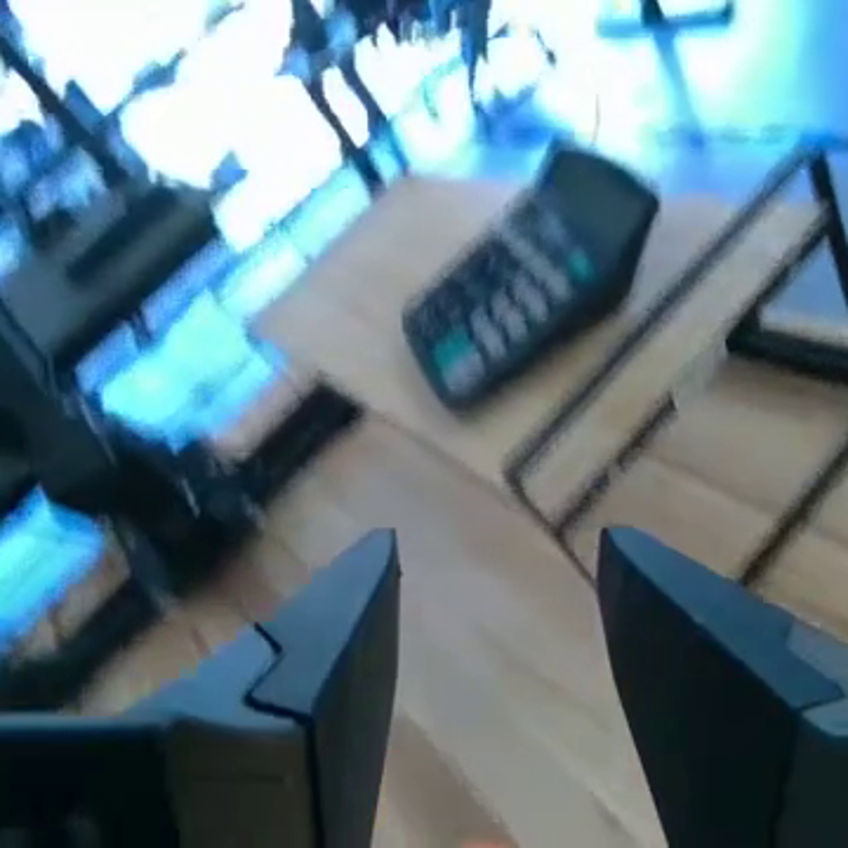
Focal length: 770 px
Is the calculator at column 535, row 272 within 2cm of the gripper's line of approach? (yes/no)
no

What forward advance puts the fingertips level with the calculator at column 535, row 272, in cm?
~29.7cm

